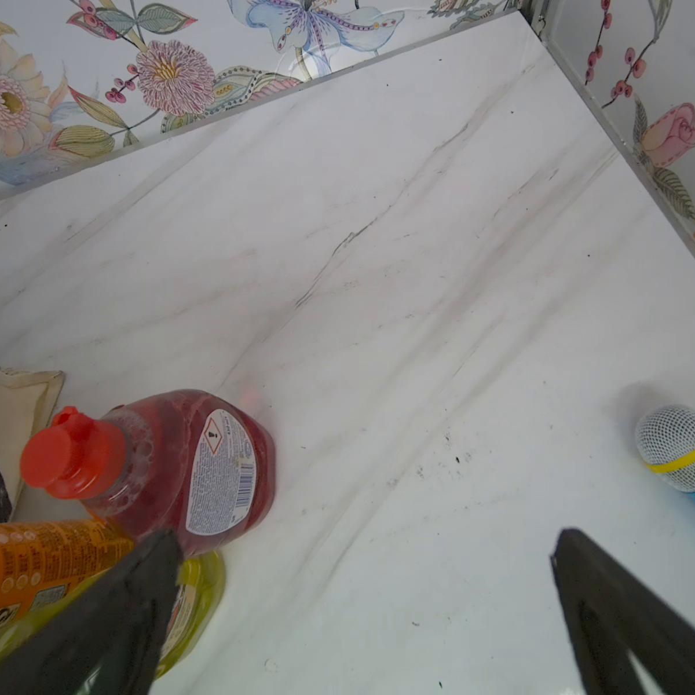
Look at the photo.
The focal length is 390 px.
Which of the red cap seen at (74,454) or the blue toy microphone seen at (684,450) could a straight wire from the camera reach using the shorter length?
The red cap

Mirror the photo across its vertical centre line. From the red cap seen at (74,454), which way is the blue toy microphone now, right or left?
Left

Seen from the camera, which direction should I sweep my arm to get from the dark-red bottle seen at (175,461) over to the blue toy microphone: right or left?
Right

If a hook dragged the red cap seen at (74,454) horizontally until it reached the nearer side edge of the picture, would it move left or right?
Left

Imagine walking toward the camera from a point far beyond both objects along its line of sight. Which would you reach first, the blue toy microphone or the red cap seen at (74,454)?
The blue toy microphone

